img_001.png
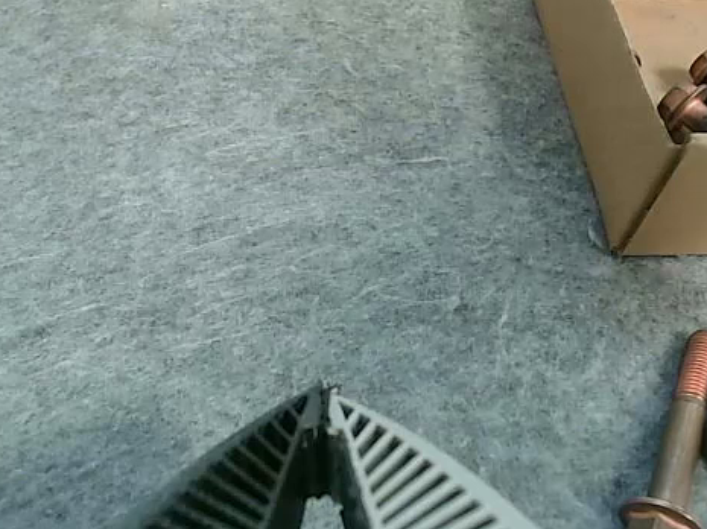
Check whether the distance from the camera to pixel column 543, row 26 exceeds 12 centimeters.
yes
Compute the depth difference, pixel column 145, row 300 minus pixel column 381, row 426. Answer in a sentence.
The depth gap between pixel column 381, row 426 and the farther pixel column 145, row 300 is 9.6 centimeters.
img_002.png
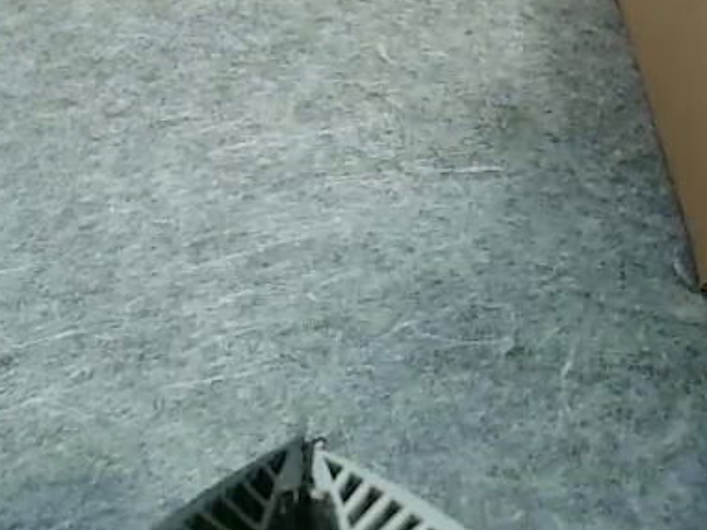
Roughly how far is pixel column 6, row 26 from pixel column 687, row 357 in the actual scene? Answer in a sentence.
Pixel column 687, row 357 lies at a distance from pixel column 6, row 26 of about 23.4 centimeters.
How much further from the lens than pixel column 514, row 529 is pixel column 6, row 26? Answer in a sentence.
The range offset of pixel column 6, row 26 beyond pixel column 514, row 529 is 10.1 centimeters.
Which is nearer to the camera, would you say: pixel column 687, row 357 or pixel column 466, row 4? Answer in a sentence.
Of pixel column 687, row 357 and pixel column 466, row 4, the one in front from the camera's view is pixel column 687, row 357.
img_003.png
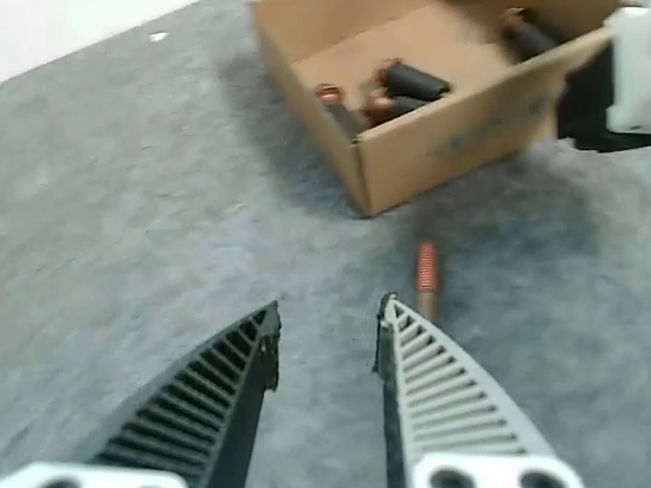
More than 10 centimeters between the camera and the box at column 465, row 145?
yes
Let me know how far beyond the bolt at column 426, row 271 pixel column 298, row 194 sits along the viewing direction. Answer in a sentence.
The distance from the camera to pixel column 298, row 194 exceeds that to the bolt at column 426, row 271 by 5.0 centimeters.
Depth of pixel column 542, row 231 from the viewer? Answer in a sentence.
Looking through the camera, pixel column 542, row 231 is about 24.6 centimeters away.
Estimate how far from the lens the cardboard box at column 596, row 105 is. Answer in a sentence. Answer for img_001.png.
The cardboard box at column 596, row 105 sits 24.3 centimeters from the camera.
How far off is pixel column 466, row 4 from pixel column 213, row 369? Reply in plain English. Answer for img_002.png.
Straight-line distance, pixel column 213, row 369 to pixel column 466, row 4: 17.0 centimeters.
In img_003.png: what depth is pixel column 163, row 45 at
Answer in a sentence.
Relative to the camera, pixel column 163, row 45 sits at a depth of 40.4 centimeters.
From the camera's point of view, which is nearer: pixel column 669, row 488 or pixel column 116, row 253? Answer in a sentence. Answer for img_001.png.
In the comparison between pixel column 669, row 488 and pixel column 116, row 253, the closer to the camera is pixel column 669, row 488.
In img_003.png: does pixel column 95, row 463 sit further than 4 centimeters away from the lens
yes
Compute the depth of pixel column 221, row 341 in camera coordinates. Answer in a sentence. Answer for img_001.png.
Pixel column 221, row 341 is at a depth of 20.4 centimeters.
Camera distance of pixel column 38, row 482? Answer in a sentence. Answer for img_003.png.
The range from the camera to pixel column 38, row 482 is 7.1 centimeters.
